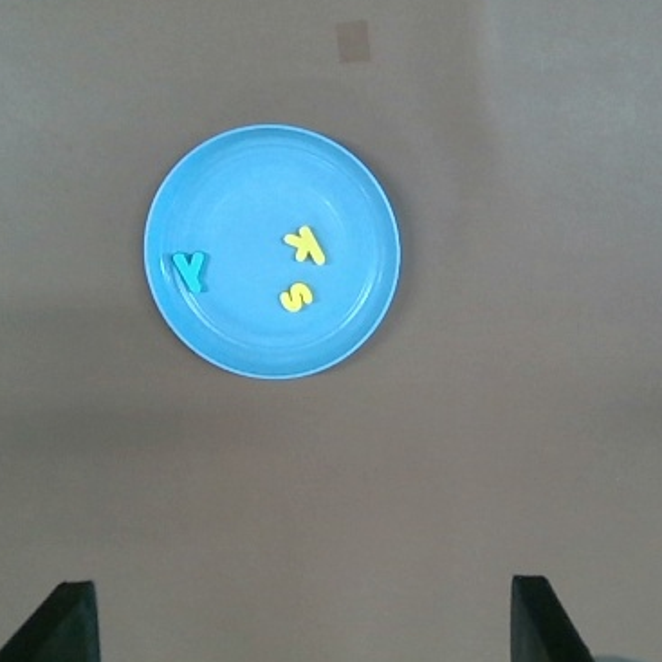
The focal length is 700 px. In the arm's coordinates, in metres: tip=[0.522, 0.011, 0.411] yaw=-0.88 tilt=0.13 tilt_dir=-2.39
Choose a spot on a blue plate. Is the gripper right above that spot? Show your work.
Blue plate: pixel (267, 201)
Where the gripper would land: (335, 293)
Error right in the picture ≈ -0.053 m
Error up in the picture ≈ 0.075 m
Picture right, in the arm's axes = (cos(yaw), sin(yaw)) = (cos(-0.88), sin(-0.88)) = (0.637, -0.771)
Picture up, in the arm's axes = (-sin(yaw), cos(yaw)) = (0.771, 0.637)
Move = error right × picture right + error up × picture up = -0.053 × (0.637, -0.771) + 0.075 × (0.771, 0.637) = (0.024, 0.089) m
Target = tip + move = (0.522, 0.011) + (0.024, 0.089) = (0.546, 0.100) m
Distance to move = √(0.024² + 0.089²) = 0.092 m
Lined up (within 0.02 m)? 0.092 ≥ 0.02, so no
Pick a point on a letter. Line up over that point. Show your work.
Letter: pixel (303, 242)
Where the gripper would land: (335, 293)
Error right in the picture ≈ -0.024 m
Error up in the picture ≈ 0.042 m
Picture right, in the arm's axes = (cos(yaw), sin(yaw)) = (cos(-0.88), sin(-0.88)) = (0.637, -0.771)
Picture up, in the arm's axes = (-sin(yaw), cos(yaw)) = (0.771, 0.637)
Move = error right × picture right + error up × picture up = -0.024 × (0.637, -0.771) + 0.042 × (0.771, 0.637) = (0.017, 0.045) m
Target = tip + move = (0.522, 0.011) + (0.017, 0.045) = (0.539, 0.056) m
Distance to move = √(0.017² + 0.045²) = 0.048 m
Lined up already (within 0.02 m)? 0.048 ≥ 0.02, so no
